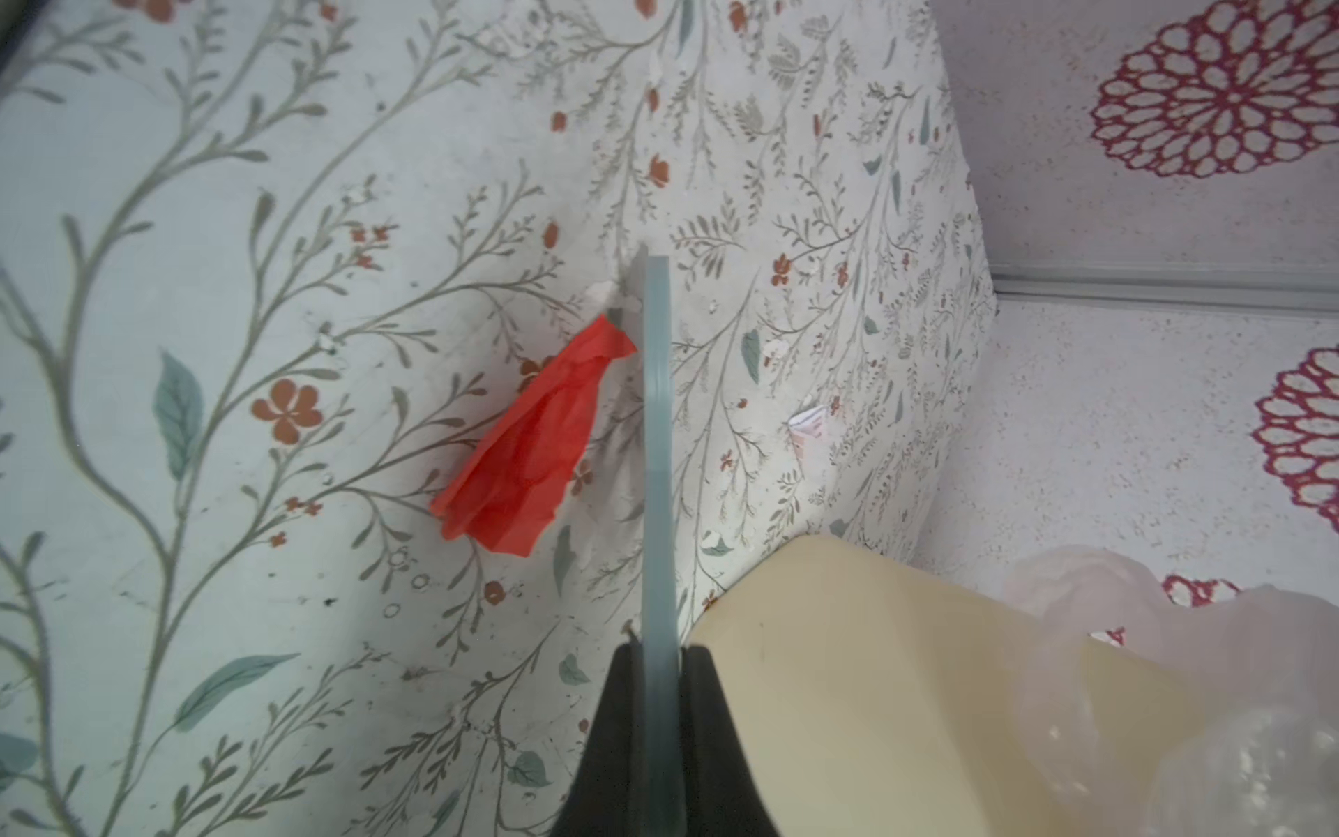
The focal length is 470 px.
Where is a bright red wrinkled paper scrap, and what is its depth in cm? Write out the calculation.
Pixel: (499, 501)
Endpoints: (473, 537), (631, 341)
Span in pixels = sqrt((631 - 473)**2 + (537 - 341)**2) = 252 px
Physical span ~ 9.6 cm
Distance = focal length * physical span / span in pixels = 470 * 9.6 / 252 = 17.9 cm
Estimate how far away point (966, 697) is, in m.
0.211
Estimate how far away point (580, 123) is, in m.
0.174
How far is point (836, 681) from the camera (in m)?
0.233
